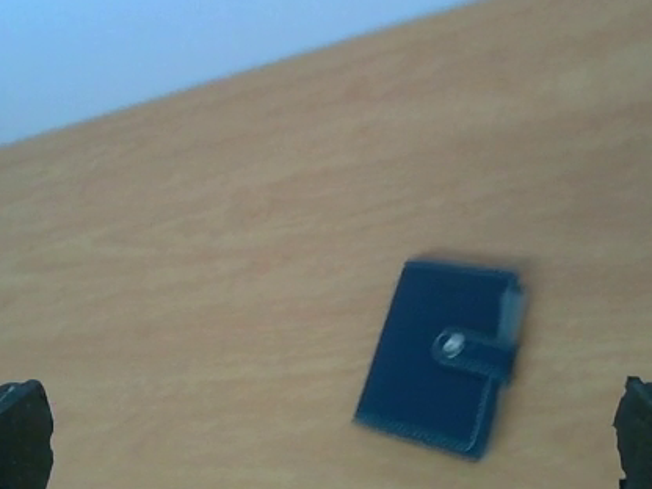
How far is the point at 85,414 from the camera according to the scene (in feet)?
1.538

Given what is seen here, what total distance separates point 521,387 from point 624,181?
5.56 inches

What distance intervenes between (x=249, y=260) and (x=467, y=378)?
0.662ft

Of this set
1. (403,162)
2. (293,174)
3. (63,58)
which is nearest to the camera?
(403,162)

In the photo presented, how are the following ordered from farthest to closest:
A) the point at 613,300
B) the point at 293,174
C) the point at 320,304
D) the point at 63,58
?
1. the point at 63,58
2. the point at 293,174
3. the point at 320,304
4. the point at 613,300

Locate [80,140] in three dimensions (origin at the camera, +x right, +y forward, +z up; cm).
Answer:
(-27.1, 67.4, 11.5)

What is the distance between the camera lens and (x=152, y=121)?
2.061 feet

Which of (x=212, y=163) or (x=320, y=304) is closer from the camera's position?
(x=320, y=304)

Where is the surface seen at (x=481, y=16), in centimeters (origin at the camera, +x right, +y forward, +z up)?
(12.8, 49.3, 18.7)

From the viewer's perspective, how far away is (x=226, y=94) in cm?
59.6

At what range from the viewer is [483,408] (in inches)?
12.71

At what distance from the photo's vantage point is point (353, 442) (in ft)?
1.198

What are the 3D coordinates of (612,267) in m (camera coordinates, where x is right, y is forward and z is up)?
(0.161, 0.347, -0.013)

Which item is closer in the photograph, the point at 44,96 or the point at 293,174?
the point at 293,174

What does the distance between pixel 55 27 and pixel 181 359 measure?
35.3 centimetres

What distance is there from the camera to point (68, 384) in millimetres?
493

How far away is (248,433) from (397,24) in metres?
0.360

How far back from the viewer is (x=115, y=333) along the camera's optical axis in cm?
49.8

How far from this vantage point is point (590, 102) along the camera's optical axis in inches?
16.00

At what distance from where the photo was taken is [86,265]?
558 mm

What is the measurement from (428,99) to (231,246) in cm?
19.3

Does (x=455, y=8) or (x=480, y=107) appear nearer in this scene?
(x=480, y=107)

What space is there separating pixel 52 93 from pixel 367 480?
21.03 inches
